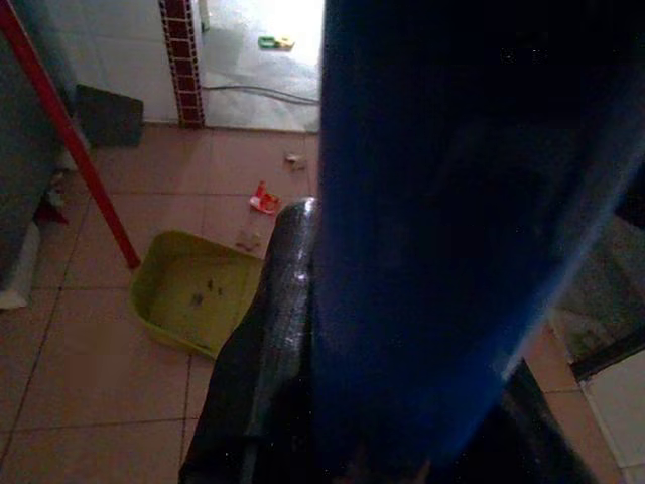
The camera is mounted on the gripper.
The range from the camera to the yellow-green dustpan seen at (197, 292) is 0.91 meters.
The range from the camera to the point at (25, 391) is 0.77 meters.
The range from the camera to the point at (55, 37) is 1.00 meters.
The range from the camera to the point at (182, 20) is 1.00 meters.
The range from the camera to the point at (175, 46) is 1.05 meters.
